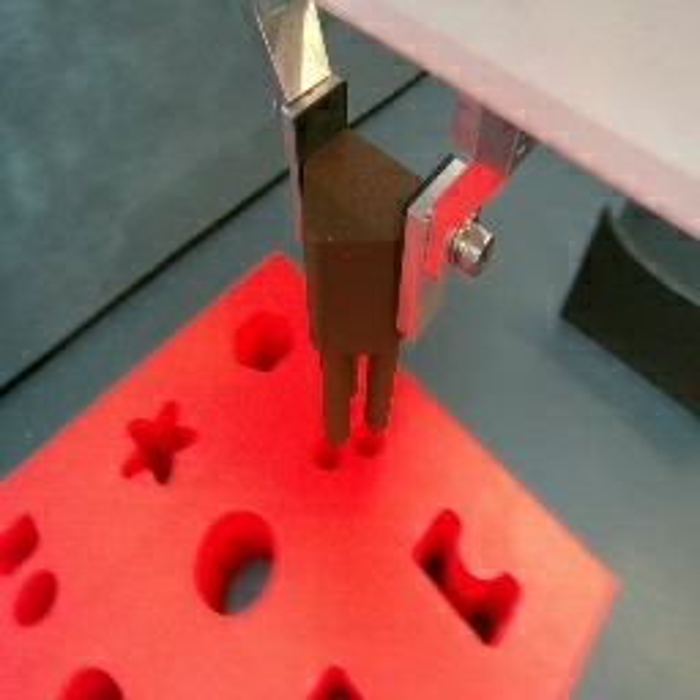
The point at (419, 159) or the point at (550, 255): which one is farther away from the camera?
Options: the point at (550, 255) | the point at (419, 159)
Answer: the point at (419, 159)
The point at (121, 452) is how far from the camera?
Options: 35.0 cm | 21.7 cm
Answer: 21.7 cm
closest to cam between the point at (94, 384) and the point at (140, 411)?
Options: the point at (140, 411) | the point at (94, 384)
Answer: the point at (140, 411)
